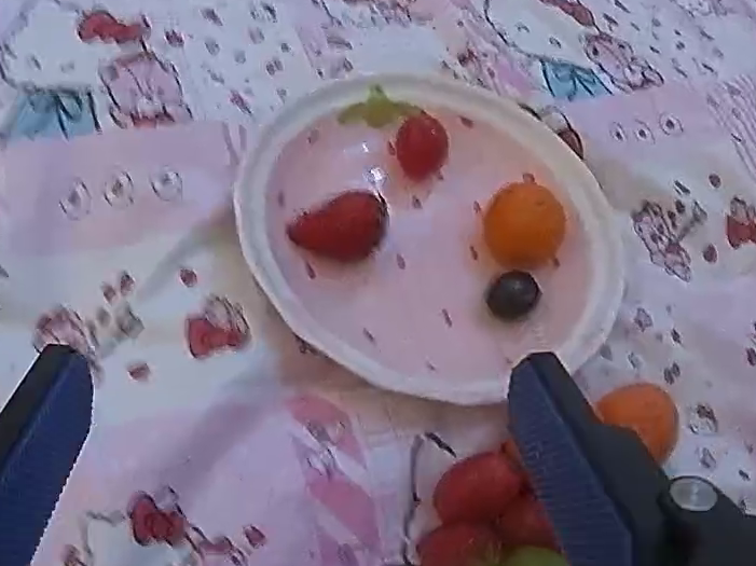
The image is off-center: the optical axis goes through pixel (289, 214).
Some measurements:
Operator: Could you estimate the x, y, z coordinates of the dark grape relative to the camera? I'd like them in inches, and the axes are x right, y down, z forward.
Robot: 4.0, 2.0, 11.9
